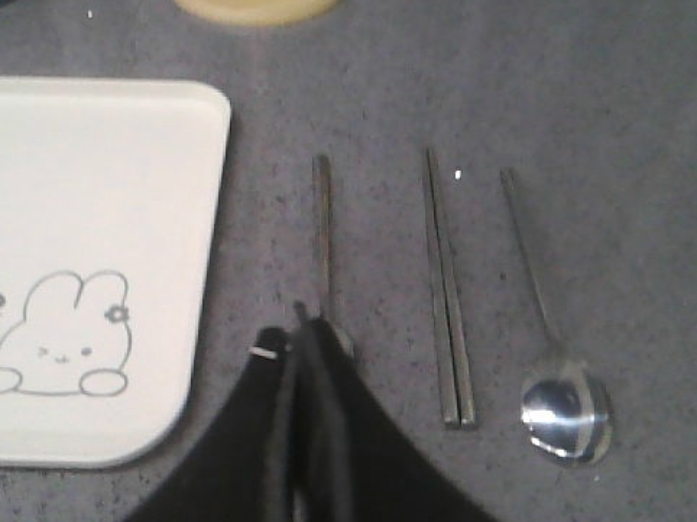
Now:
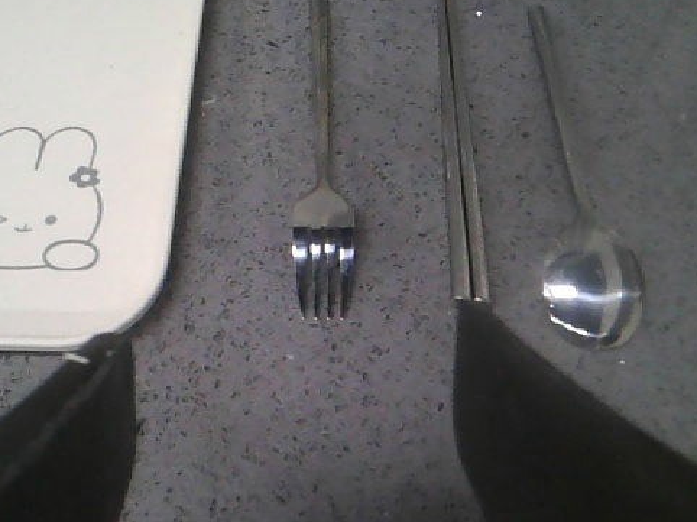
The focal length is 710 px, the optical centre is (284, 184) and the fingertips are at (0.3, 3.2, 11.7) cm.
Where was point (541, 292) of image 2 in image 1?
[521, 416]
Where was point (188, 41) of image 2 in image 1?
[209, 200]
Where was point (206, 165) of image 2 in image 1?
[222, 303]
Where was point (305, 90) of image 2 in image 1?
[309, 238]
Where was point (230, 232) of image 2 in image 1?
[244, 361]
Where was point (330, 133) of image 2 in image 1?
[331, 276]
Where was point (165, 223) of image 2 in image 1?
[187, 355]
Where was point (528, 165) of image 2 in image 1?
[506, 303]
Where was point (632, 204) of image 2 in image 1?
[599, 337]
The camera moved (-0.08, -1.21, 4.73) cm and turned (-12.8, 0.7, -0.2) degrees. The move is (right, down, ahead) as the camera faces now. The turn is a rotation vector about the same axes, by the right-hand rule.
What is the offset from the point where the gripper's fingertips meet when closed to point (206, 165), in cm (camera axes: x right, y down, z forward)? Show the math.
In image 1: (222, 303)
Lens distortion: small
Without the rotation = (222, 303) rotated by (12.8, -0.7, 0.2) degrees = (214, 143)
Parallax in y = 143 - 165 = -22 px
Pixels from centre = 143 - 184 = -41 px
Depth = (focal length · move down - pixels from centre · move ahead) / parallax = (710 · (-1.21) - (-41) · 4.73) / (-22) = (-859.1 - (-193.93)) / (-22) = -665.17 / (-22) = 30.2 cm
Right of the camera = (x - centre x) · depth / focal length = (206 - 284) · 30.2 / 710 = -3.3 cm
Down from the camera = (y - centre y) · depth / focal length = (165 - 184) · 30.2 / 710 = -0.8 cm
From the fingertips = (right, down, depth) - fingertips = (-3.3, -0.8, 30.2) - (0.3, 3.2, 11.7) = (-3.6, -4.0, 18.5) cm
Between the fingers? no
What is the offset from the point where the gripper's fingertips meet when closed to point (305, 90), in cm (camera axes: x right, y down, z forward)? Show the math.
In image 1: (309, 238)
Lens distortion: small
Without the rotation = (309, 238) rotated by (12.8, -0.7, 0.2) degrees = (301, 79)
Parallax in y = 79 - 90 = -11 px
Pixels from centre = 79 - 184 = -105 px
Depth = (focal length · move down - pixels from centre · move ahead) / parallax = (710 · (-1.21) - (-105) · 4.73) / (-11) = (-859.1 - (-496.65)) / (-11) = -362.45 / (-11) = 32.9 cm
Right of the camera = (x - centre x) · depth / focal length = (305 - 284) · 32.9 / 710 = 1.0 cm
Down from the camera = (y - centre y) · depth / focal length = (90 - 184) · 32.9 / 710 = -4.4 cm
From the fingertips = (right, down, depth) - fingertips = (1.0, -4.4, 32.9) - (0.3, 3.2, 11.7) = (0.7, -7.6, 21.2) cm
Between the fingers? no
